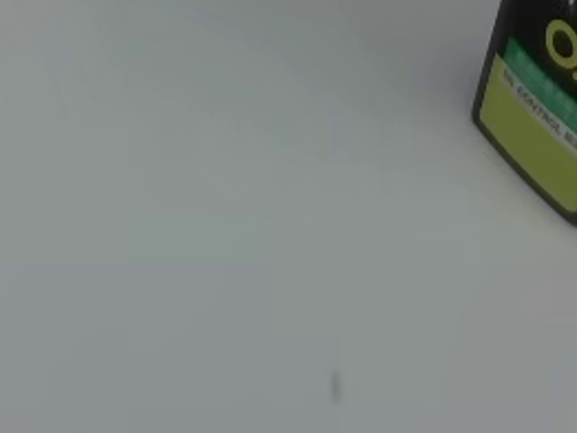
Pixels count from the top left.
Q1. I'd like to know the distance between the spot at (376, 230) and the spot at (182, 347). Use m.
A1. ~0.079 meters

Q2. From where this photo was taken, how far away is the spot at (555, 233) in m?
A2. ~0.448 meters

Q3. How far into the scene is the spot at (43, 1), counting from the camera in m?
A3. ~0.503 meters

